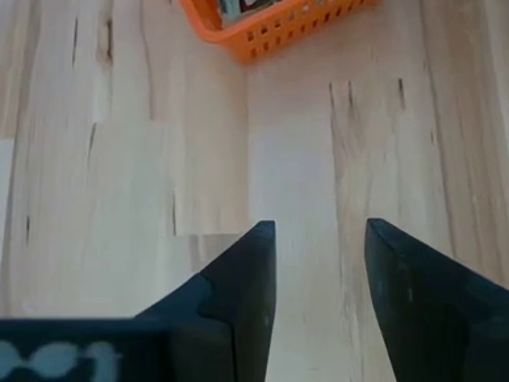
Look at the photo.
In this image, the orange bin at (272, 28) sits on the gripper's left.
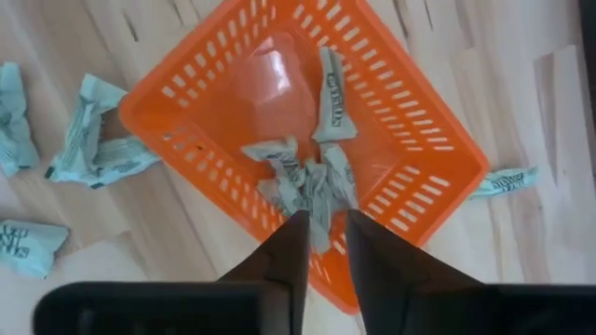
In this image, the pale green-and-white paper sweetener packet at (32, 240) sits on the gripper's left.
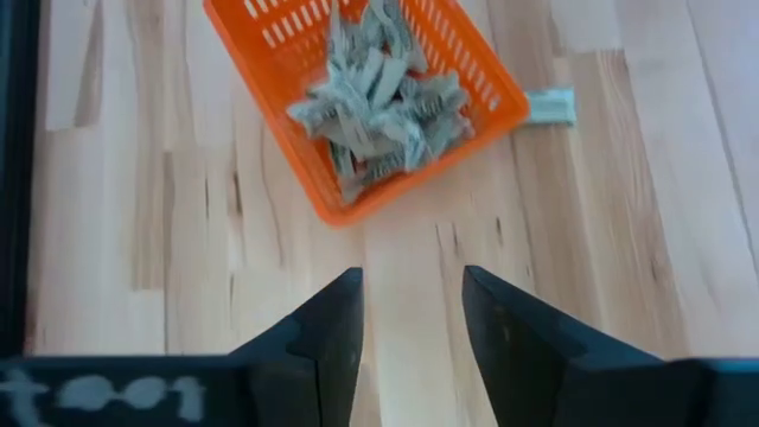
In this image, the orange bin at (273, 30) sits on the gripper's left.
